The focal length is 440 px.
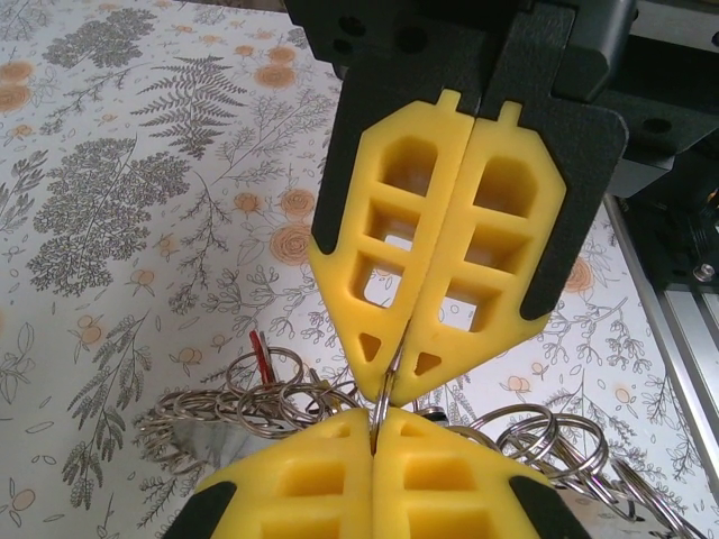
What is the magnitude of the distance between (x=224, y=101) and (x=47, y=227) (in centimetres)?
18.8

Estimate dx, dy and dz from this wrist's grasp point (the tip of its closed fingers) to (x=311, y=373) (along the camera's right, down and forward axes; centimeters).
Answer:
(-3.3, 2.7, 16.8)

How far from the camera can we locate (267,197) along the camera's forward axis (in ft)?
1.130

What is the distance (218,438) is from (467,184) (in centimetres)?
21.3

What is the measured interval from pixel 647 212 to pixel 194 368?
0.367 m

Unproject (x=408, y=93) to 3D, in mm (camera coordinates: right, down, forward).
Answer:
(8, -33, 81)

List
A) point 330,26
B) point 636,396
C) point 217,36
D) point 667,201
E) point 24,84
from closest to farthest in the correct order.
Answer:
1. point 330,26
2. point 636,396
3. point 667,201
4. point 24,84
5. point 217,36

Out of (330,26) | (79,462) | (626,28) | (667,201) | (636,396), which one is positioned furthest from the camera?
(667,201)

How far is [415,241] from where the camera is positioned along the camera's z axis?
0.085 meters

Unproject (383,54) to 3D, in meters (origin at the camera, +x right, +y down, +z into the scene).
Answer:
(0.004, -0.040, 0.081)

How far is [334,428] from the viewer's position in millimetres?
82

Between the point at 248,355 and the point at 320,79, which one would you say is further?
the point at 320,79

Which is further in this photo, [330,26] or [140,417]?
[140,417]

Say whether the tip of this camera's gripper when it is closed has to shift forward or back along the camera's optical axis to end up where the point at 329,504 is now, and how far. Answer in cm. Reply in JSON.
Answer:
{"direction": "back", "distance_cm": 3.4}

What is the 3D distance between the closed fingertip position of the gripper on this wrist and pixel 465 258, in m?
0.042

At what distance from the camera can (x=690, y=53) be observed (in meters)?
0.090

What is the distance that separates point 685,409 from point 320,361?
0.232m

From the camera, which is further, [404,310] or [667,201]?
[667,201]

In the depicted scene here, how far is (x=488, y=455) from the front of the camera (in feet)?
0.230

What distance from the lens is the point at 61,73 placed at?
0.411 m

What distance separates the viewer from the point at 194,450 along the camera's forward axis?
0.233 metres

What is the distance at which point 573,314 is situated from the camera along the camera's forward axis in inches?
12.07

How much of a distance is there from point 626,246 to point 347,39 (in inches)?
12.93

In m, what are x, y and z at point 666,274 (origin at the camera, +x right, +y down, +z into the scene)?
(0.227, 0.003, 0.324)

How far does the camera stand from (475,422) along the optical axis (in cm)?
25.4

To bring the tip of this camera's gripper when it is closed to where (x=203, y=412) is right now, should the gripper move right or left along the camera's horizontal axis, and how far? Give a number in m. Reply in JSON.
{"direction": "left", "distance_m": 0.091}

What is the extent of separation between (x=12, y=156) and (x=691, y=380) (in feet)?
1.721
